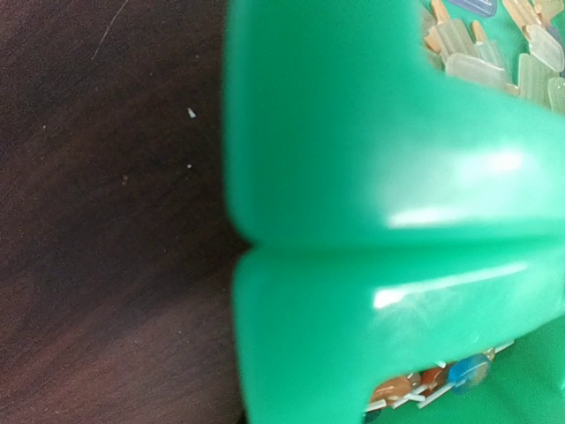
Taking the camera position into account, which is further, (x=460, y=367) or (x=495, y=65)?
(x=460, y=367)

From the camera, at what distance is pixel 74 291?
0.378 ft

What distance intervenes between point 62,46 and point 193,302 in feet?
0.442

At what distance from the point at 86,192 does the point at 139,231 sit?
3.0 cm

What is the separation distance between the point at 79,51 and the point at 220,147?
8.1cm

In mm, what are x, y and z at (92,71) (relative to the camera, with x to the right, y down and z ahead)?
(-85, -64, 97)

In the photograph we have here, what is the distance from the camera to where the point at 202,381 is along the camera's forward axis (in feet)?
0.449

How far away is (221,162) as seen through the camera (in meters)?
0.116

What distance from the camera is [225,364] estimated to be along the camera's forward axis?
13.7cm

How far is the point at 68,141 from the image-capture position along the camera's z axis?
101 millimetres

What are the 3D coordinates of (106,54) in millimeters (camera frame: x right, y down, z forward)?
(-78, -71, 96)

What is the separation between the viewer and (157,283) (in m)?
0.122

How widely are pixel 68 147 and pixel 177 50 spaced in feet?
0.205

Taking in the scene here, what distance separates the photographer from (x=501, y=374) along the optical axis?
11.7cm

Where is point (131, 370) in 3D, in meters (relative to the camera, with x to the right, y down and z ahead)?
(-0.084, 0.079, 0.129)

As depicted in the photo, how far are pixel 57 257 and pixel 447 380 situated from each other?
0.194 metres

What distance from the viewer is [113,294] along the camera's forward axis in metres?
0.119

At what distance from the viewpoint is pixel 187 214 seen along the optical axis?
4.66 inches

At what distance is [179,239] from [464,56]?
133mm
